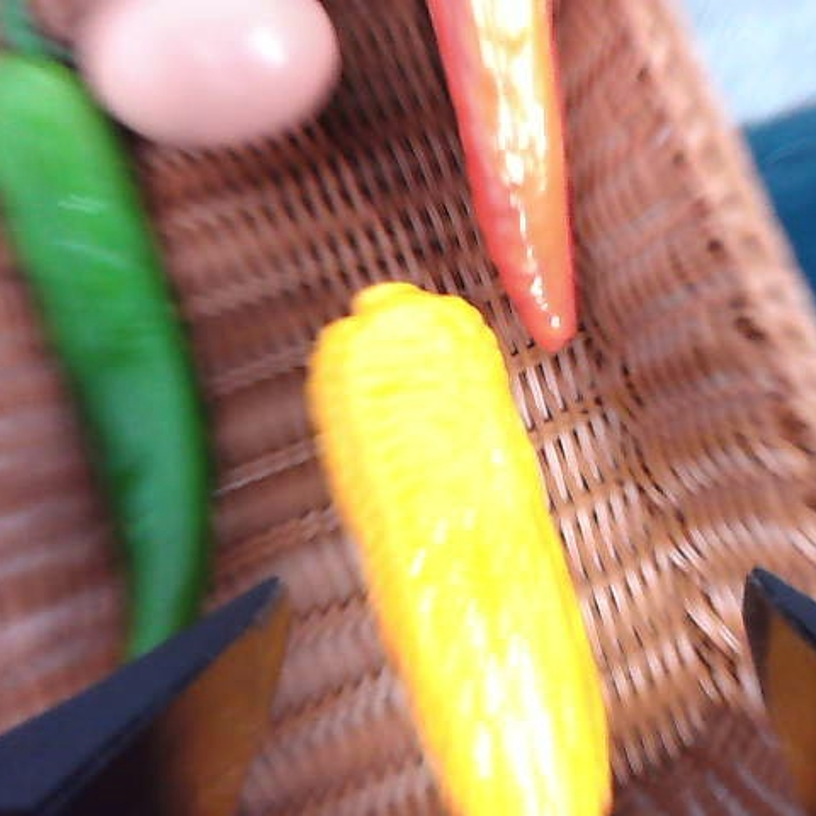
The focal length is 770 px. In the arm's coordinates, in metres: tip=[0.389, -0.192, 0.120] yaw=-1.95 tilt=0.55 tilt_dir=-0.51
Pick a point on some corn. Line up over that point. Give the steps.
Corn: pixel (458, 560)
Going straight down, the gripper lands at: (510, 585)
Error right in the image ~ -0.011 m
Error up in the image ~ 0.005 m
Image right, in the arm's axes = (cos(yaw), sin(yaw)) = (cos(-1.95), sin(-1.95)) = (-0.370, -0.929)
Image up, in the arm's axes = (-sin(yaw), cos(yaw)) = (0.929, -0.370)
Move = error right * image right + error up * image up = -0.011 * (-0.370, -0.929) + 0.005 * (0.929, -0.370) = (0.009, 0.008) m
Target = tip + move = (0.389, -0.192) + (0.009, 0.008) = (0.398, -0.184) m
Length of the move = sqrt(0.009**2 + 0.008**2) = 0.012 m
Lined up before the move (within 0.02 m)? 0.012 < 0.02, so yes
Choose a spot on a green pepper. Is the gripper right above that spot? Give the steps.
Green pepper: pixel (106, 323)
Going straight down, the gripper lands at: (510, 585)
Error right in the image ~ -0.094 m
Error up in the image ~ 0.061 m
Image right, in the arm's axes = (cos(yaw), sin(yaw)) = (cos(-1.95), sin(-1.95)) = (-0.370, -0.929)
Image up, in the arm's axes = (-sin(yaw), cos(yaw)) = (0.929, -0.370)
Move = error right * image right + error up * image up = -0.094 * (-0.370, -0.929) + 0.061 * (0.929, -0.370) = (0.091, 0.065) m
Target = tip + move = (0.389, -0.192) + (0.091, 0.065) = (0.480, -0.127) m
Length of the move = sqrt(0.091**2 + 0.065**2) = 0.112 m
Lined up (within 0.02 m)? 0.112 >= 0.02, so no
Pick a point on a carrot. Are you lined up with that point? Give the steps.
Carrot: pixel (507, 153)
Going straight down, the gripper lands at: (510, 585)
Error right in the image ~ 0.002 m
Error up in the image ~ 0.104 m
Image right, in the arm's axes = (cos(yaw), sin(yaw)) = (cos(-1.95), sin(-1.95)) = (-0.370, -0.929)
Image up, in the arm's axes = (-sin(yaw), cos(yaw)) = (0.929, -0.370)
Move = error right * image right + error up * image up = 0.002 * (-0.370, -0.929) + 0.104 * (0.929, -0.370) = (0.096, -0.040) m
Target = tip + move = (0.389, -0.192) + (0.096, -0.040) = (0.485, -0.232) m
Length of the move = sqrt(0.096**2 + (-0.040)**2) = 0.104 m
Lined up (within 0.02 m)? 0.104 >= 0.02, so no
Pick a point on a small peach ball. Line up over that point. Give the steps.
Small peach ball: pixel (211, 63)
Going straight down, the gripper lands at: (510, 585)
Error right in the image ~ -0.070 m
Error up in the image ~ 0.125 m
Image right, in the arm's axes = (cos(yaw), sin(yaw)) = (cos(-1.95), sin(-1.95)) = (-0.370, -0.929)
Image up, in the arm's axes = (-sin(yaw), cos(yaw)) = (0.929, -0.370)
Move = error right * image right + error up * image up = -0.070 * (-0.370, -0.929) + 0.125 * (0.929, -0.370) = (0.142, 0.019) m
Target = tip + move = (0.389, -0.192) + (0.142, 0.019) = (0.531, -0.173) m
Length of the move = sqrt(0.142**2 + 0.019**2) = 0.143 m
Lined up before the move (within 0.02 m)? 0.143 >= 0.02, so no
